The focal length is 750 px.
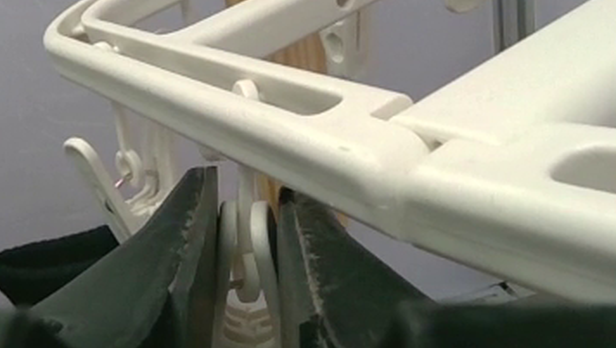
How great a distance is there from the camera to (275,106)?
5.30 inches

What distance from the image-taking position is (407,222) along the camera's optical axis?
9.9 centimetres

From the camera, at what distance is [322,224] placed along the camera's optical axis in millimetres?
112

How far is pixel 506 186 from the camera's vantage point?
89mm

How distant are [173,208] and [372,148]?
3.4cm

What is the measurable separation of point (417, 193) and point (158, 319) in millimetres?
38

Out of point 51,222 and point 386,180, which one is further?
point 51,222

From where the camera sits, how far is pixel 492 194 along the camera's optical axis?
89mm

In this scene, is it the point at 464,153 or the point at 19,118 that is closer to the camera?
the point at 464,153

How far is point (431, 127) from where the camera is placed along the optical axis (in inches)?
4.15

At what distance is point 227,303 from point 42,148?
1.941 feet

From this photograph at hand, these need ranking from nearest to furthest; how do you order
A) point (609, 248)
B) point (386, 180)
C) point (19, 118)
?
point (609, 248), point (386, 180), point (19, 118)

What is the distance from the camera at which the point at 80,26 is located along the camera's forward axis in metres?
0.213

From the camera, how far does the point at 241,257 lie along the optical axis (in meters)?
0.131

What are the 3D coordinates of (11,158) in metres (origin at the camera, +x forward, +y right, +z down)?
(0.671, -0.272, -0.014)

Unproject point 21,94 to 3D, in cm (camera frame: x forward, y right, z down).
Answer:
(65.2, -25.7, -7.1)

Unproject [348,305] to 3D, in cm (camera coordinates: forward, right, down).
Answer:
(8.4, 0.4, 1.4)

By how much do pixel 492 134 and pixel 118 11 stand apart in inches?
6.47

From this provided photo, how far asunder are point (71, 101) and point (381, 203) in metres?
0.614

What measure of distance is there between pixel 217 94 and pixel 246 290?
36 mm

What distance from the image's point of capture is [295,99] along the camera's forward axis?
130mm

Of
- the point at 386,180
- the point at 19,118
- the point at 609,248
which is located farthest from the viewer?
the point at 19,118

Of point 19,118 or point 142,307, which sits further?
point 19,118
